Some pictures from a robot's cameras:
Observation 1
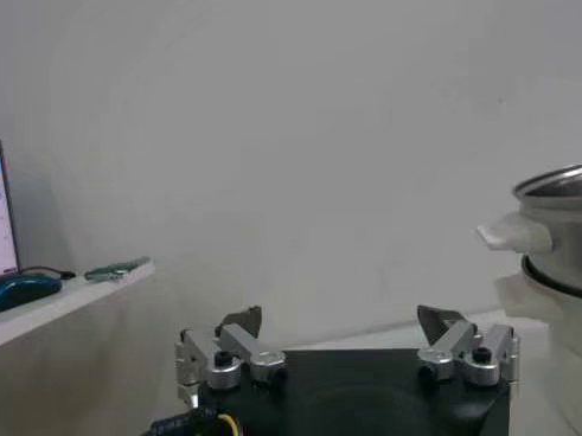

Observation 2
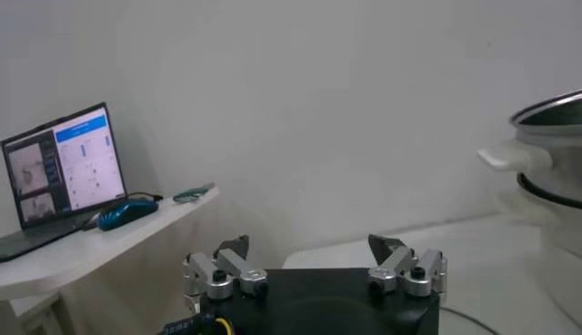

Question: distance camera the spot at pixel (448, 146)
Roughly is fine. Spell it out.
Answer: sixty centimetres

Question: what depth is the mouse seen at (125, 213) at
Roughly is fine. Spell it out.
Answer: forty-nine centimetres

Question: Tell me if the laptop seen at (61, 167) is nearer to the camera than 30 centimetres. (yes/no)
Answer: no

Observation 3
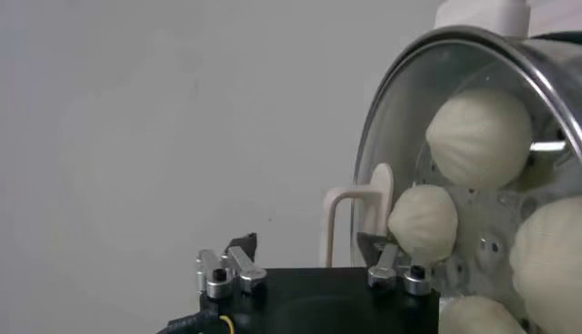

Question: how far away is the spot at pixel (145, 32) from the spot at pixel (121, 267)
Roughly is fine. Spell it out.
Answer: forty-one centimetres

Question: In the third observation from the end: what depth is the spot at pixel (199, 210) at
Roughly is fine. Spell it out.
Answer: seventy-one centimetres

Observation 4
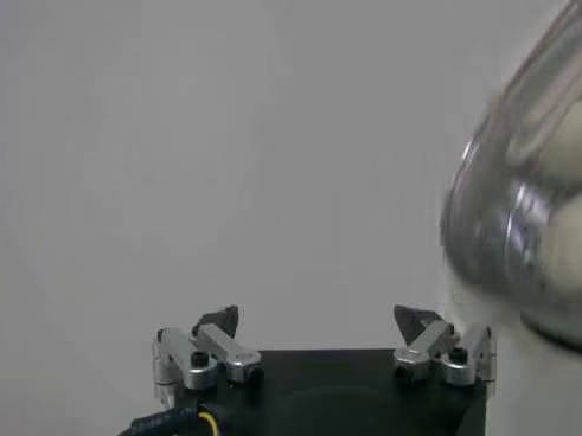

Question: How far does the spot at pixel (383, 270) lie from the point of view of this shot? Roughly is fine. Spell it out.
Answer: fifty-four centimetres

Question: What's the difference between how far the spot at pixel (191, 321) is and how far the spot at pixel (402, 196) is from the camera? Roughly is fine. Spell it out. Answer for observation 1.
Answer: twelve centimetres

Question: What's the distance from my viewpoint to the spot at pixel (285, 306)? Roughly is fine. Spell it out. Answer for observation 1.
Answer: seventy centimetres

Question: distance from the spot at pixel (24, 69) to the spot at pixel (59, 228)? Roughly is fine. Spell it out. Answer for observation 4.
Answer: twenty-three centimetres

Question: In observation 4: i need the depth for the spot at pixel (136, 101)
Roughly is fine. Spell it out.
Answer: fifty-five centimetres

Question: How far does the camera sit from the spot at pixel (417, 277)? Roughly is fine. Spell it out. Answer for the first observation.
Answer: sixty-four centimetres

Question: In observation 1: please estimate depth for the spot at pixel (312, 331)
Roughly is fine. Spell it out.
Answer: sixty-nine centimetres

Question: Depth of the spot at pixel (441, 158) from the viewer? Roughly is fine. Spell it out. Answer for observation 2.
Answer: sixty-one centimetres

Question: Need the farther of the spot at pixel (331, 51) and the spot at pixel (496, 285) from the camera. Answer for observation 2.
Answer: the spot at pixel (331, 51)

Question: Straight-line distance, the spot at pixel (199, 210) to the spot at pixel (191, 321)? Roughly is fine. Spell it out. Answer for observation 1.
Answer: twenty-one centimetres

